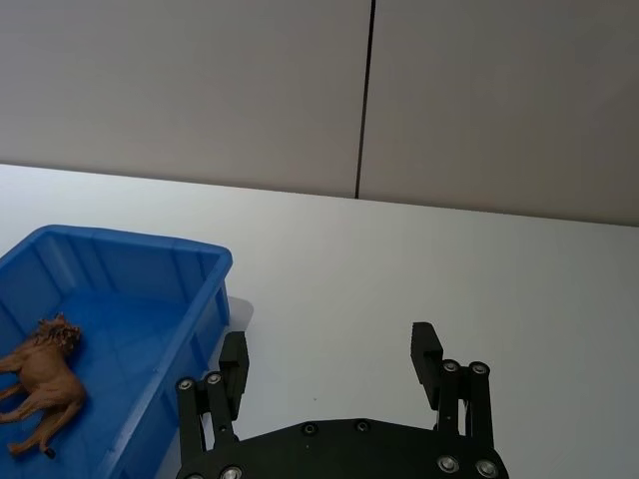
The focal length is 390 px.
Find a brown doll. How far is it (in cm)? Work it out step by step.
Pixel: (56, 391)
Endpoints: (43, 319), (43, 452)
Apparent span = 452 - 319 = 133 px
Actual span ~ 10.1 cm
Depth = focal length * actual span / apparent span = 390 * 10.1 / 133 = 29.6 cm
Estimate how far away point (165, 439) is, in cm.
25.8
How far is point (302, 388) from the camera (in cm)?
30.7
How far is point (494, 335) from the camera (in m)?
0.348
